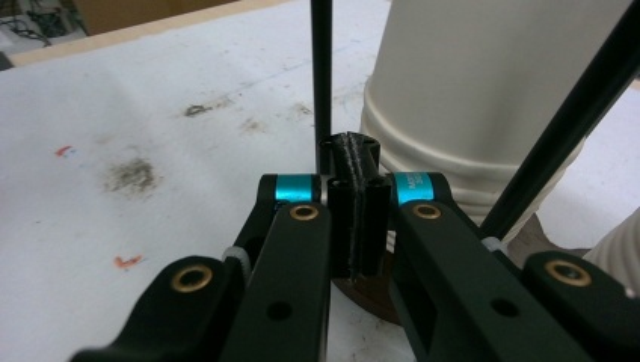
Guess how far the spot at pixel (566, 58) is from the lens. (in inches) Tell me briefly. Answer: The distance between the lens and the spot at pixel (566, 58) is 2.9 in.
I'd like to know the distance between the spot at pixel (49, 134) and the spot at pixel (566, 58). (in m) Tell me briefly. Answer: The spot at pixel (49, 134) and the spot at pixel (566, 58) are 0.255 m apart.
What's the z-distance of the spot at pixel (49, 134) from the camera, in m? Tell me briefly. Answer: The depth of the spot at pixel (49, 134) is 0.199 m.
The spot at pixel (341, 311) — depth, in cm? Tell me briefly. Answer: The camera is separated from the spot at pixel (341, 311) by 12.9 cm.
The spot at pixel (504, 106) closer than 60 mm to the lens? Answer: no
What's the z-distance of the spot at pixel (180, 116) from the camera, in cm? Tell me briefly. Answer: The spot at pixel (180, 116) sits 21.5 cm from the camera.
